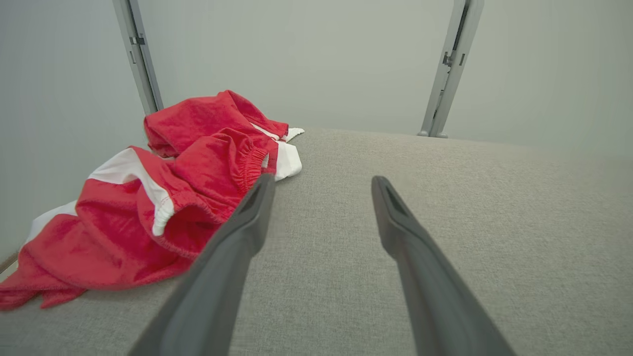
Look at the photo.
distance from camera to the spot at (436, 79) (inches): 30.3
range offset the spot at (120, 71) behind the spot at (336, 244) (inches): 16.4
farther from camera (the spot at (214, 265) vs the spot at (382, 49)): spot at (382, 49)
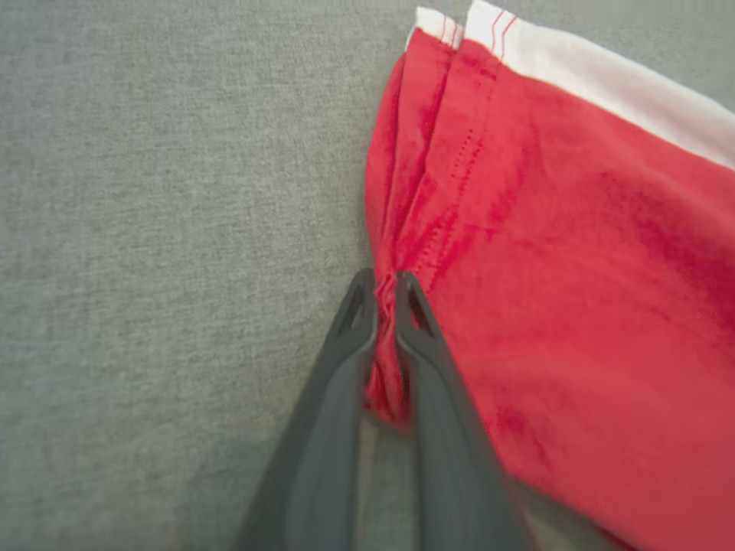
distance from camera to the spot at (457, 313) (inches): 3.9
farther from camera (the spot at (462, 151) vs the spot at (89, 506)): spot at (462, 151)
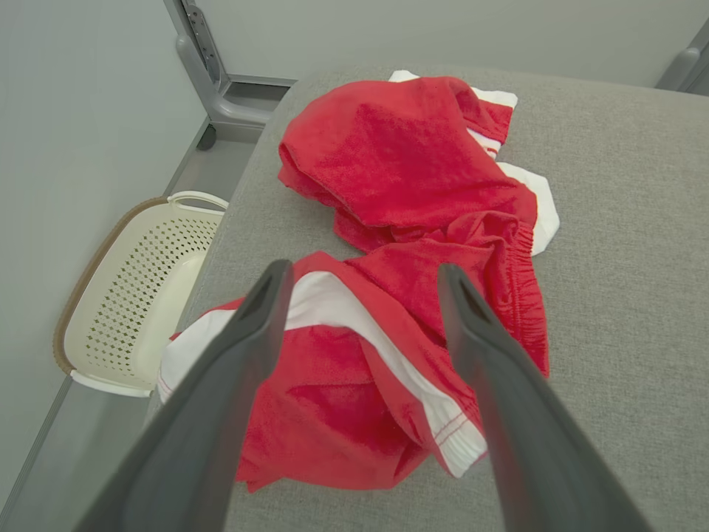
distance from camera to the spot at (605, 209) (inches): 11.4
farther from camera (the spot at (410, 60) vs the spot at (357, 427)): spot at (410, 60)
